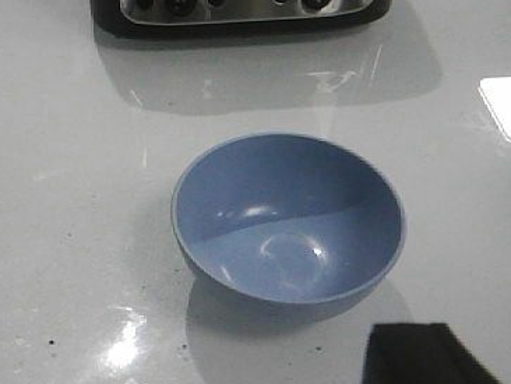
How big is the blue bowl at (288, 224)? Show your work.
Physical size ≈ 13.2 cm
Edges: (172, 209), (402, 237)
Size in the image = √((402 - 172)² + (237 - 209)²) = 232 px
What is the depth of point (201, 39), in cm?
61.6
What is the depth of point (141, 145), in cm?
52.2
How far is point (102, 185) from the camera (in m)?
0.49
